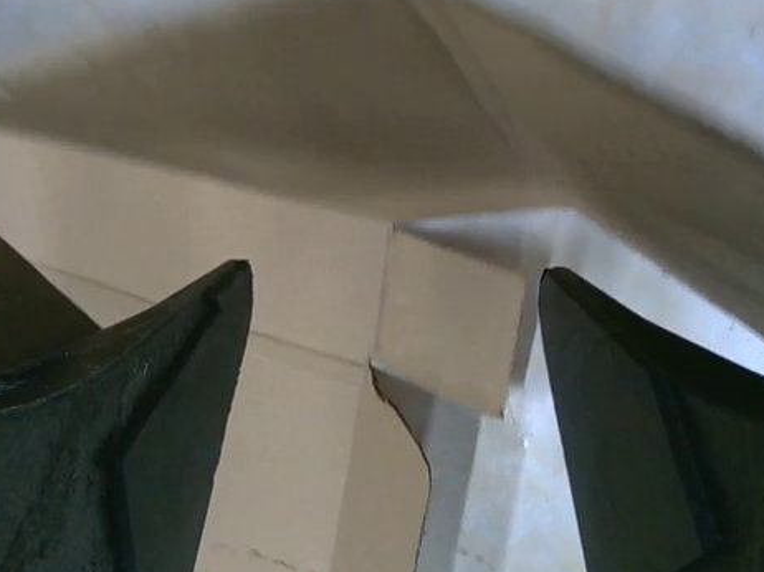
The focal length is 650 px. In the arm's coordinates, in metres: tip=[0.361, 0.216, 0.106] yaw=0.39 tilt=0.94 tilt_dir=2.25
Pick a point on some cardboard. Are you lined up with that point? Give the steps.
Cardboard: at (384, 98)
Going straight down, the gripper lands at: (485, 257)
Gap right in the image ≈ -0.038 m
Gap up in the image ≈ 0.059 m
Image right, in the arm's axes = (cos(yaw), sin(yaw)) = (cos(0.39), sin(0.39)) = (0.925, 0.380)
Image up, in the arm's axes = (-sin(yaw), cos(yaw)) = (-0.380, 0.925)
Move = gap right × image right + gap up × image up = -0.038 × (0.925, 0.380) + 0.059 × (-0.380, 0.925) = (-0.058, 0.040) m
New position = tip + move = (0.361, 0.216) + (-0.058, 0.040) = (0.303, 0.256) m
Length of the move = √((-0.058)² + 0.040²) = 0.070 m
Lined up (within 0.02 m)? 0.070 ≥ 0.02, so no
